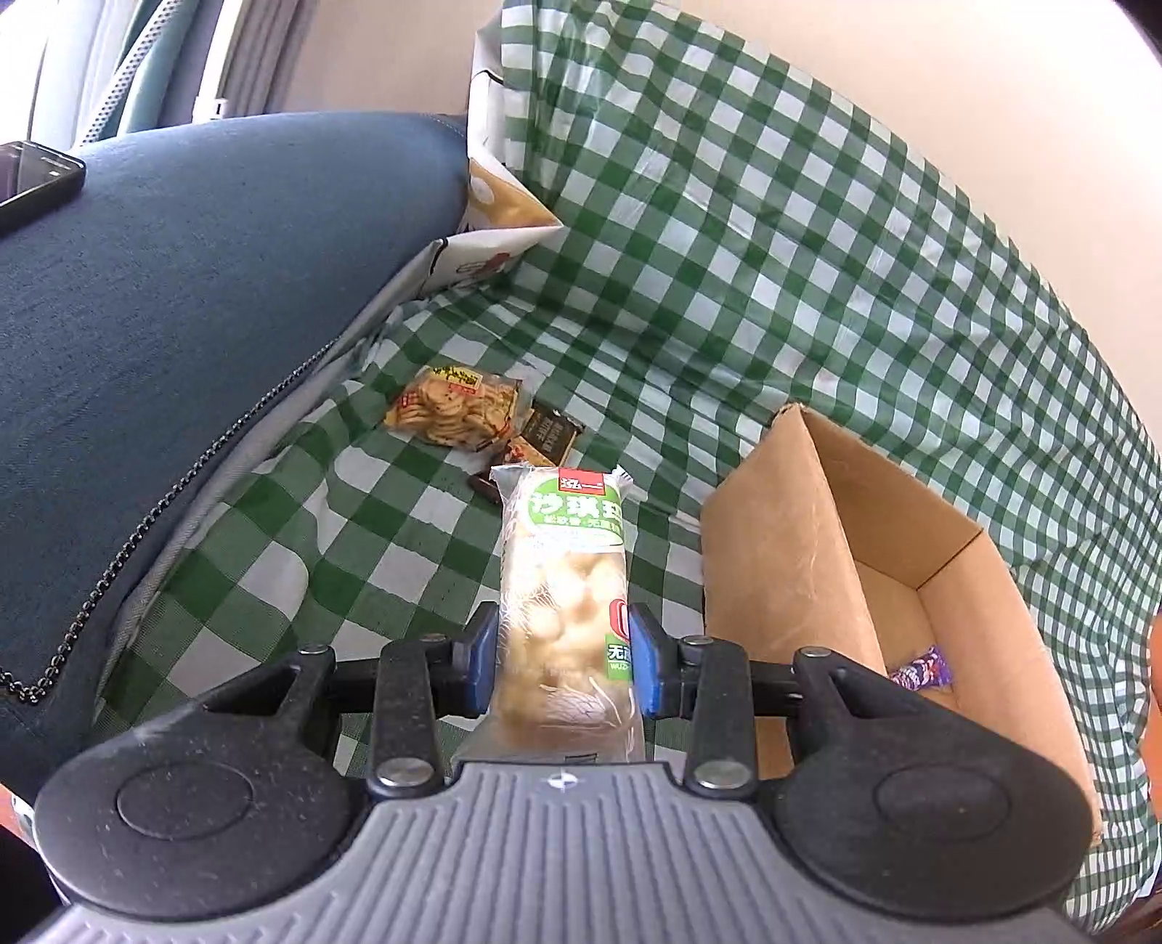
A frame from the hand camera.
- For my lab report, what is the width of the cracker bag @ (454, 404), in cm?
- I'd estimate 5.8 cm.
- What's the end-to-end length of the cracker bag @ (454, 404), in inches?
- Probably 3.3 in.
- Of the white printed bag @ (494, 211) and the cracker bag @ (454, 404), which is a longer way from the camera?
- The white printed bag is the farther one.
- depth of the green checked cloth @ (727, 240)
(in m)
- The depth is 0.523 m.
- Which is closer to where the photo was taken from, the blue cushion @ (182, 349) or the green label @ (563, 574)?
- The nearer one is the green label.
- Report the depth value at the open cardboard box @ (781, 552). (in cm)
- 31.4 cm or so.
